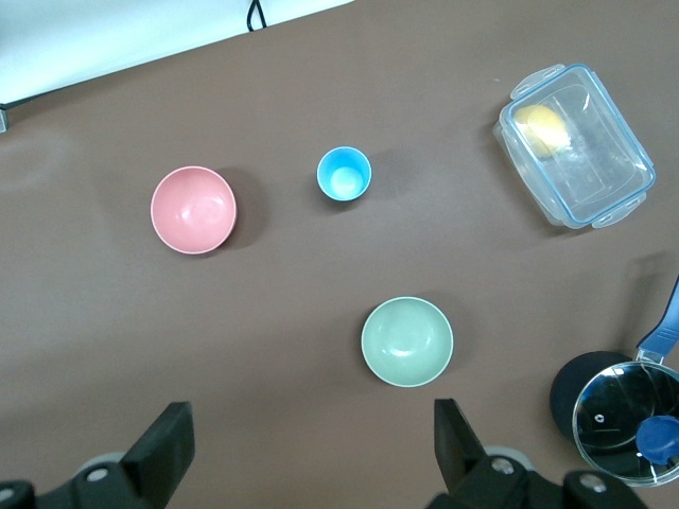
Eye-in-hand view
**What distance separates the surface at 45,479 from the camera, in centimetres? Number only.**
69.5

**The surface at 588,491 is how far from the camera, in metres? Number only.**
0.092

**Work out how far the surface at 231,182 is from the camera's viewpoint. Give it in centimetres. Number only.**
67.2

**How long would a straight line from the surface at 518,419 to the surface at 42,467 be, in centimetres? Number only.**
79.9

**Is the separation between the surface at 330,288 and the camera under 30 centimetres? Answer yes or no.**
No

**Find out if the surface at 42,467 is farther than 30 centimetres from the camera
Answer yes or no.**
Yes

